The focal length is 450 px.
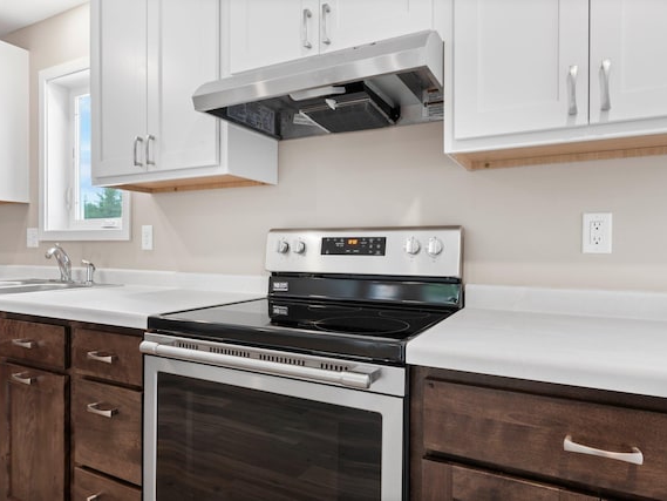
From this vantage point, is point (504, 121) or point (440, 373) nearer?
point (440, 373)

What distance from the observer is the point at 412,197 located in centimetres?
163

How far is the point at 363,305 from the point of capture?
5.23 feet

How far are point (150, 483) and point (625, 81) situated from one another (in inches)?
65.3

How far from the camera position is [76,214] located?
105 inches

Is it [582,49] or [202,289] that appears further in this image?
[202,289]

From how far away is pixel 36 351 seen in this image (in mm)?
1580

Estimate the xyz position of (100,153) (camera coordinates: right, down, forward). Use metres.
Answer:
(-1.00, -0.42, 1.95)

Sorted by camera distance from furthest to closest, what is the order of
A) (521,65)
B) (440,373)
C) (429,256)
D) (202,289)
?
(202,289), (429,256), (521,65), (440,373)

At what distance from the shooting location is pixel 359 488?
100 cm

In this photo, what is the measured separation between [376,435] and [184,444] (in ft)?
1.95

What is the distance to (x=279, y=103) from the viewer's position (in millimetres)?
1571

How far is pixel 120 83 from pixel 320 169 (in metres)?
0.91

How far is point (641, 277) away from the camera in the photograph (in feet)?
4.24

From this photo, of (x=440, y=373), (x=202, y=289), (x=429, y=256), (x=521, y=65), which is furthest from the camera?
(x=202, y=289)

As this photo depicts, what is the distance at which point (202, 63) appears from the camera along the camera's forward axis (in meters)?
1.67

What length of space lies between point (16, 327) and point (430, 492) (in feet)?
5.02

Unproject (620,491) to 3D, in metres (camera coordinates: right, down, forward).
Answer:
(0.51, 0.43, 0.78)

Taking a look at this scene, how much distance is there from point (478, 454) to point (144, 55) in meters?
1.83

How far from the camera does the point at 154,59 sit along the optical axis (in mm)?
1789

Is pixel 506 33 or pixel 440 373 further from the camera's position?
pixel 506 33

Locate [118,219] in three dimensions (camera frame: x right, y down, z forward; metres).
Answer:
(-1.18, -0.17, 2.49)

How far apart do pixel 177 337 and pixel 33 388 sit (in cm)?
71
